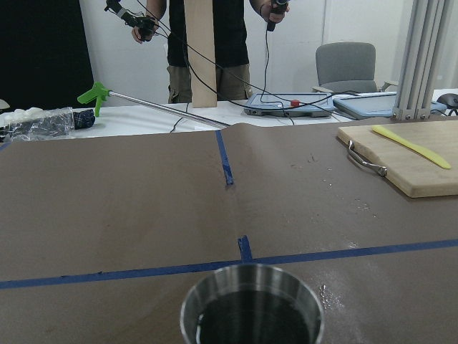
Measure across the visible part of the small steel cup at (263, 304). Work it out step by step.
True size ≈ 5.9 cm
Edge pixels: (182, 304), (320, 304)
Size in the image = 320 - 182 = 138 px
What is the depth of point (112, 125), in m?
1.072
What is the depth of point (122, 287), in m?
0.286
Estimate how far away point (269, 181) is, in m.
0.456
